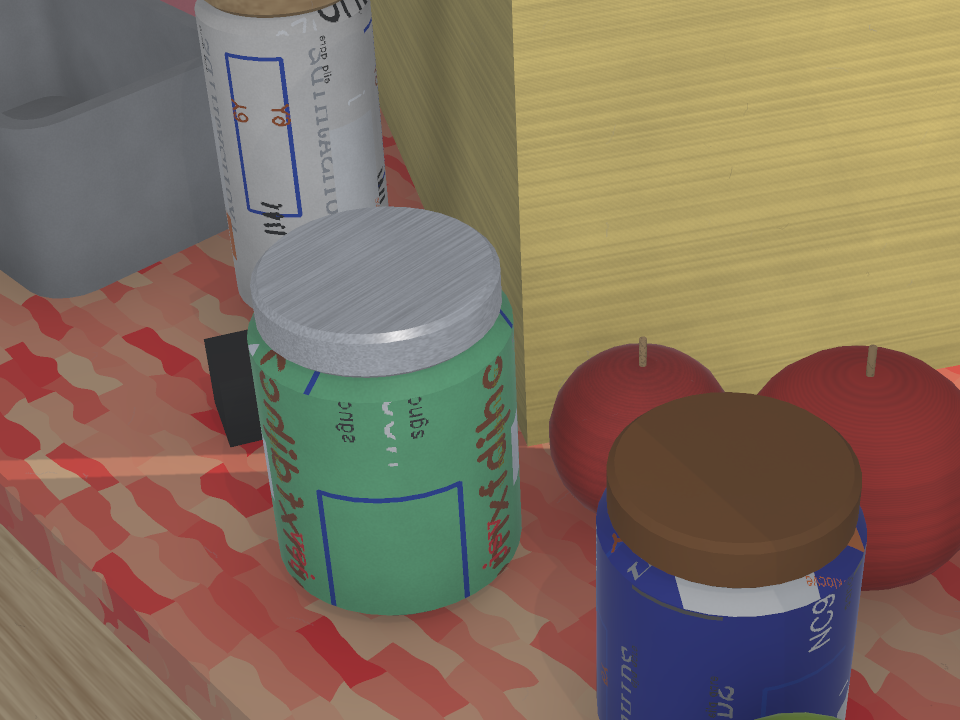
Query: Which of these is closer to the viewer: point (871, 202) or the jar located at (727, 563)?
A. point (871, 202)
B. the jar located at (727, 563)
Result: B
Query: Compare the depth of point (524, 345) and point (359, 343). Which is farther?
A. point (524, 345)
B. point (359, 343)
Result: A
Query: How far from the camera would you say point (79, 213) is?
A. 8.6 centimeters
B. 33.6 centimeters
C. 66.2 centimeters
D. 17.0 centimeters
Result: C
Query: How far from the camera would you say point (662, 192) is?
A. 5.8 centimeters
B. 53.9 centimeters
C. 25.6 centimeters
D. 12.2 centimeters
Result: B
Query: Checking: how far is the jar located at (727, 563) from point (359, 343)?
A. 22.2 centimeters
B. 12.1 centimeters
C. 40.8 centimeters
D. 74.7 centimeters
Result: B
